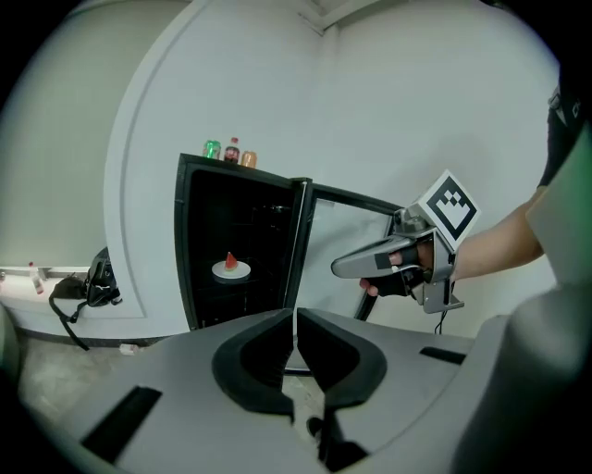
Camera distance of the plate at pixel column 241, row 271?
22.6 in
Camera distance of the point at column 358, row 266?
6.5 in
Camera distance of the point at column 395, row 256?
5.7 in
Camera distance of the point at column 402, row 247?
5.6 in
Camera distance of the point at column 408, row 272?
6.3 in
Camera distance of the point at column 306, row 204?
17.7 in
